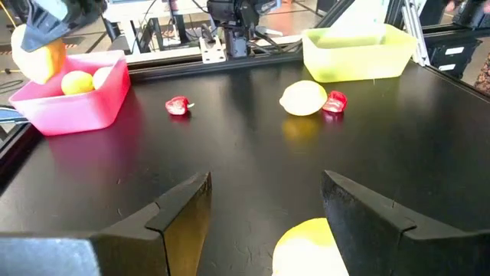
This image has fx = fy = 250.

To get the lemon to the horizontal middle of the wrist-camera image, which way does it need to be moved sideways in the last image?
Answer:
right
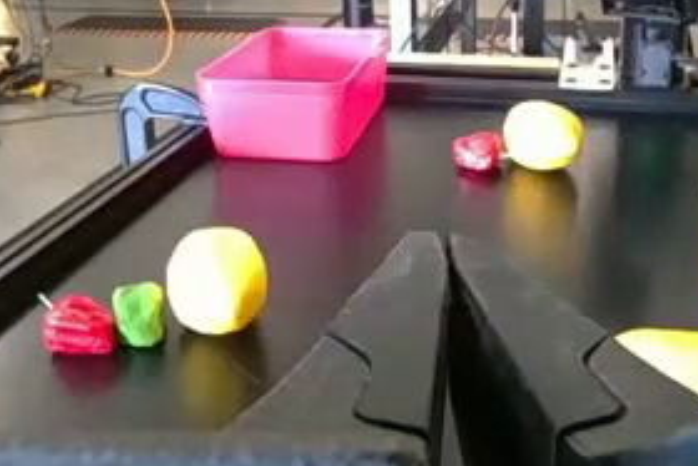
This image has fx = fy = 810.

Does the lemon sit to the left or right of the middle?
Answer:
right
